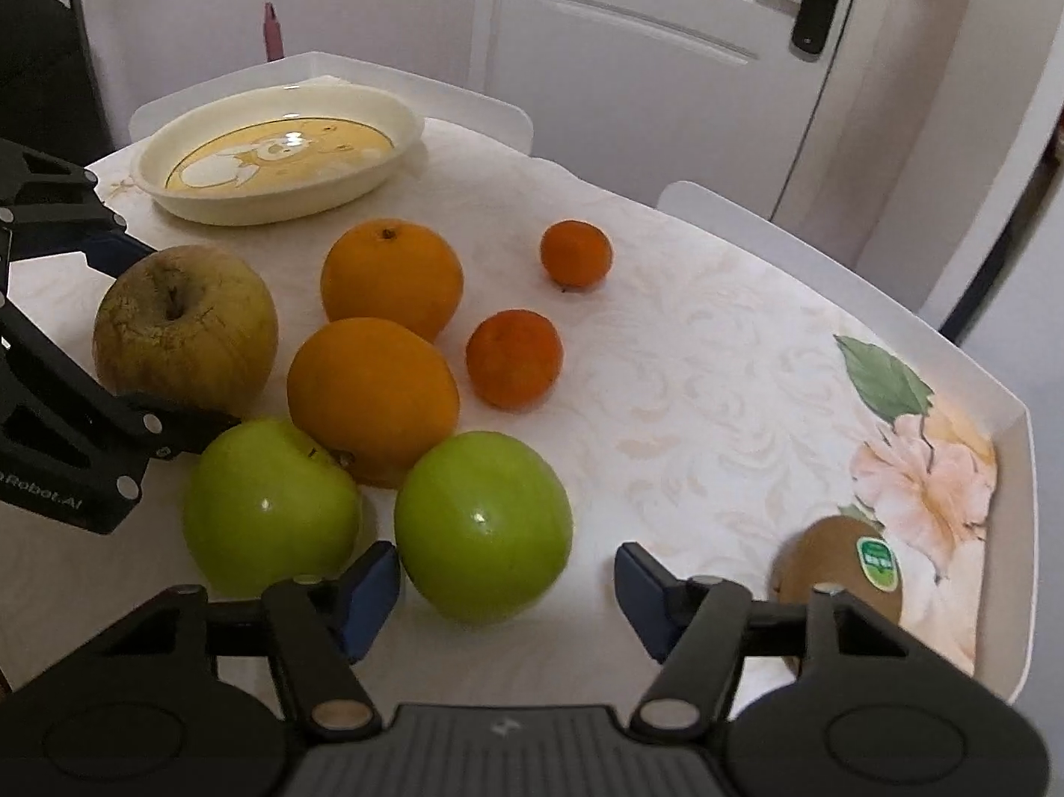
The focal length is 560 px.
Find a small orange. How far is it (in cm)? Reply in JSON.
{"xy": [516, 352], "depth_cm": 20.6}
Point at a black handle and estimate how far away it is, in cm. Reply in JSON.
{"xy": [815, 18], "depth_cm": 67.1}
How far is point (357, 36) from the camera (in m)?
0.911
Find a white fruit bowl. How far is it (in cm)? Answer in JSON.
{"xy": [349, 102], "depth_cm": 37.6}
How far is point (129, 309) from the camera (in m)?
0.158
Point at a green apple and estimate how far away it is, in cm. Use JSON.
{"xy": [482, 514], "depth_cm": 14.0}
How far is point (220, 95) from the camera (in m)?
0.384
